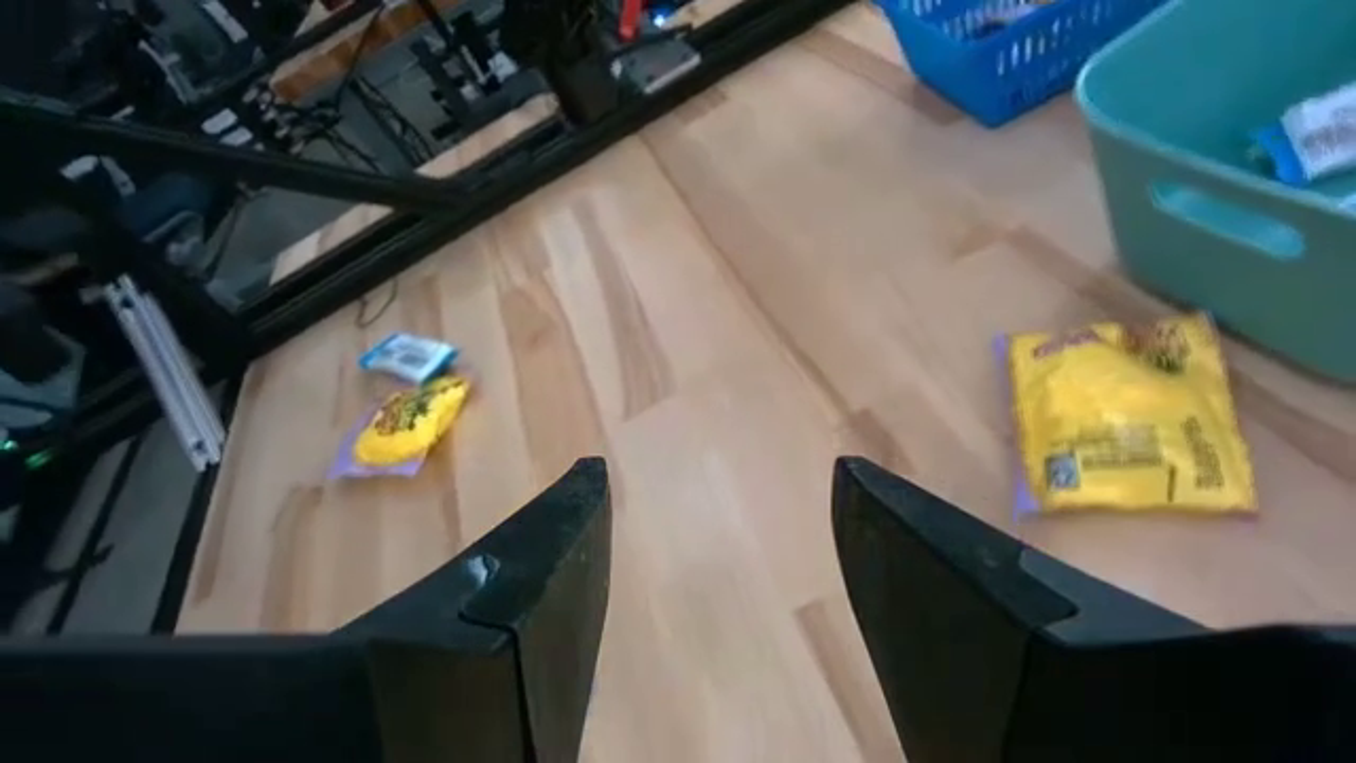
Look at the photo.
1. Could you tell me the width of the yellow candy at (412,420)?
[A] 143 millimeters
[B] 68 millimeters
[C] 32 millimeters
B
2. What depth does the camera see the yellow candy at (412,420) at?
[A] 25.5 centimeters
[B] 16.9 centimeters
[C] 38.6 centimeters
C
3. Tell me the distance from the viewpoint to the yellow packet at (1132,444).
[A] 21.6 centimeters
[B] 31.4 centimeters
A
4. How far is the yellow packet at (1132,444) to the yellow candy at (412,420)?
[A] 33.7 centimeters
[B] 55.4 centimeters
A
